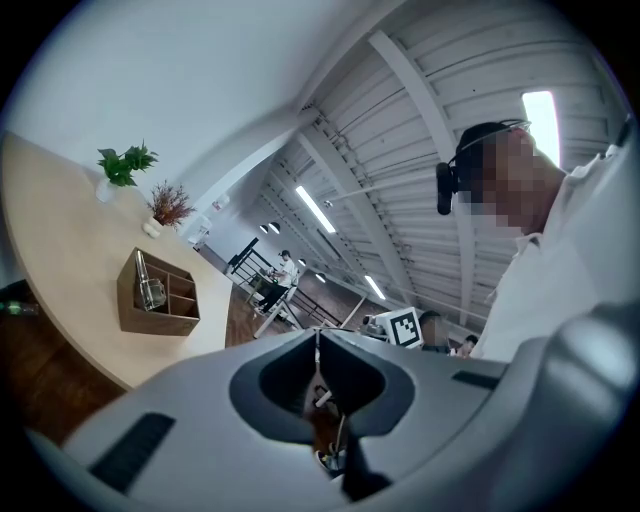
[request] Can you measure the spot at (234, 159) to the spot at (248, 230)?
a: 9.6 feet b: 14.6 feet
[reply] a
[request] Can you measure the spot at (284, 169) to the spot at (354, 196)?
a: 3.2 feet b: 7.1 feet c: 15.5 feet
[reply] b
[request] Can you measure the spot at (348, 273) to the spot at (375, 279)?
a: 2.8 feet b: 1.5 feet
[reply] a
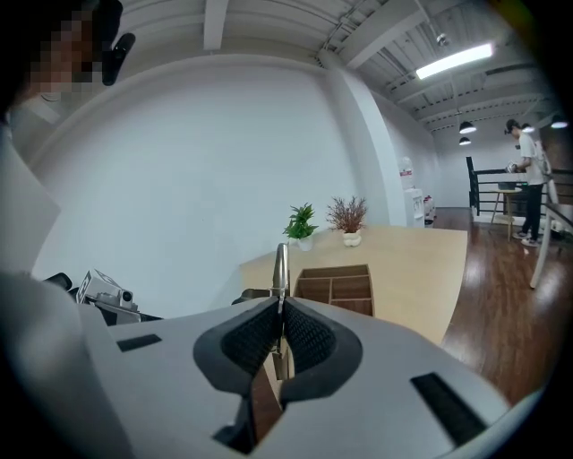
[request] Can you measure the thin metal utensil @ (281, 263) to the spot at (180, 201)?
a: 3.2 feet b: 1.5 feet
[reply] a
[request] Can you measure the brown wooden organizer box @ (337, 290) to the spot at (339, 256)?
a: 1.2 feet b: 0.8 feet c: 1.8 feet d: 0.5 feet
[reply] a
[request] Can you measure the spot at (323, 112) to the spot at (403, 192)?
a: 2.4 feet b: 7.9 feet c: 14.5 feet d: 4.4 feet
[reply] d
